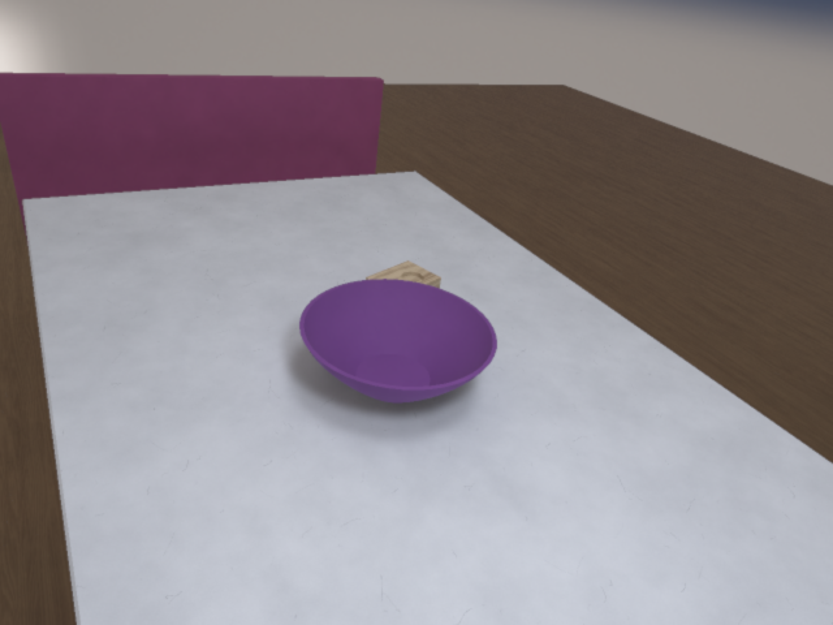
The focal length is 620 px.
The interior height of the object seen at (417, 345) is 0.050 m.
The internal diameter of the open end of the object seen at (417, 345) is 0.154 m.
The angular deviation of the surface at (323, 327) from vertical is 40°.
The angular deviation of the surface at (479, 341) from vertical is 37°.
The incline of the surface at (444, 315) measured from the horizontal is 50°.
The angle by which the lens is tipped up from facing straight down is 59°.
